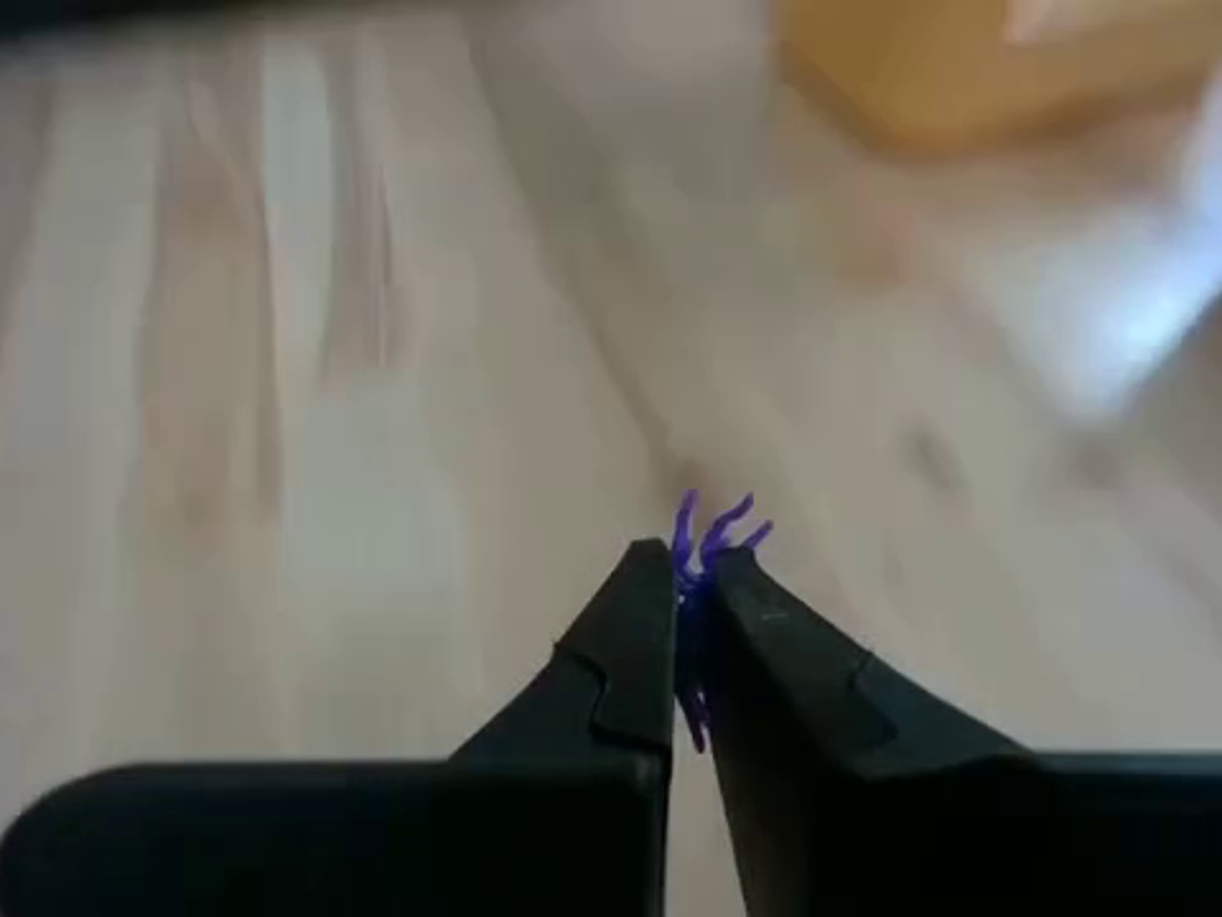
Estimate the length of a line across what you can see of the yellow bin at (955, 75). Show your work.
Real size: about 17.2 cm
Edges: (798, 75), (1207, 75)
Apparent size = 1207 - 798 = 409 px
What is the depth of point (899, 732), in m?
0.062
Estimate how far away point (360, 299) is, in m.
0.280
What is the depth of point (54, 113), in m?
0.372
